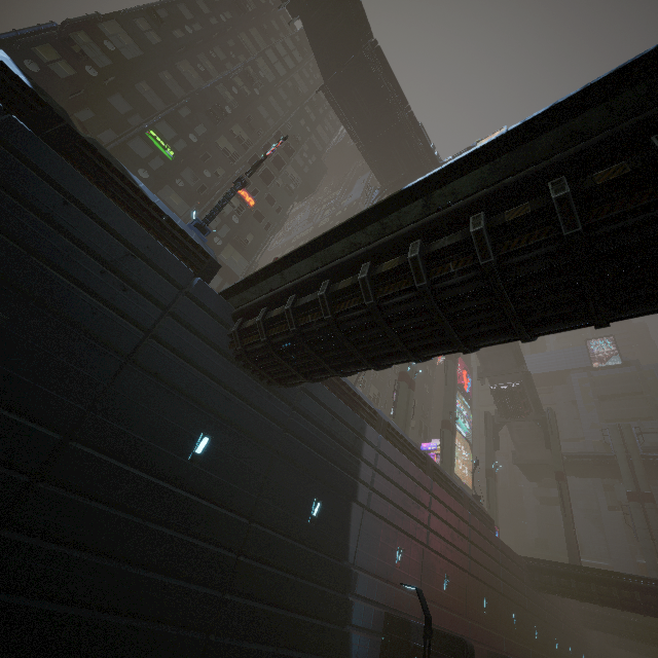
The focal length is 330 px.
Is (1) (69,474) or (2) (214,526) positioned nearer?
(1) (69,474)

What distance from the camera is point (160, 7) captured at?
25906 millimetres

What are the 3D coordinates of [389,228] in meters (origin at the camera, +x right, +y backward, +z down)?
(1.52, -8.31, -2.53)

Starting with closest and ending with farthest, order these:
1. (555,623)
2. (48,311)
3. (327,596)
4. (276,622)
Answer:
(48,311), (276,622), (327,596), (555,623)

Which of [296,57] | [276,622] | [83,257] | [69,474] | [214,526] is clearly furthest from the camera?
[296,57]

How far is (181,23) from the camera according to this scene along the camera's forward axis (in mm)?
27172

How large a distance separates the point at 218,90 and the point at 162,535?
33.2 metres

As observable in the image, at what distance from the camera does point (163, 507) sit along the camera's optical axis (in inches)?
350

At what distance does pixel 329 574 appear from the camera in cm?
1259

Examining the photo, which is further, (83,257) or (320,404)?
(320,404)

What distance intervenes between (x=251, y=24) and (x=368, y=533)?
5041 centimetres

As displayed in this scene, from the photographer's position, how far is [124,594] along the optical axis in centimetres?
784

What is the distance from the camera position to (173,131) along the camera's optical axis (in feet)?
79.3

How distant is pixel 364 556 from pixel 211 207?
24.3 meters

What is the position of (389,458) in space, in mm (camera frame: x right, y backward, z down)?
(3196, -17484, 6857)

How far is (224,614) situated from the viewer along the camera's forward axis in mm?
9406

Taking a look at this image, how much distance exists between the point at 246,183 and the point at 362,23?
20.8 meters

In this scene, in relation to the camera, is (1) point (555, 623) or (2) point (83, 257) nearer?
(2) point (83, 257)

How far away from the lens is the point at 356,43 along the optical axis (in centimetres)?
2652

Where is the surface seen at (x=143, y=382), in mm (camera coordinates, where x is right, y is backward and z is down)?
(-5332, -9453, 1551)

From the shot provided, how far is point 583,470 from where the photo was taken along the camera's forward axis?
43.5 meters

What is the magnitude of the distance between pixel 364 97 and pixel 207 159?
14.7 m

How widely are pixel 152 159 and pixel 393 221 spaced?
21.4m
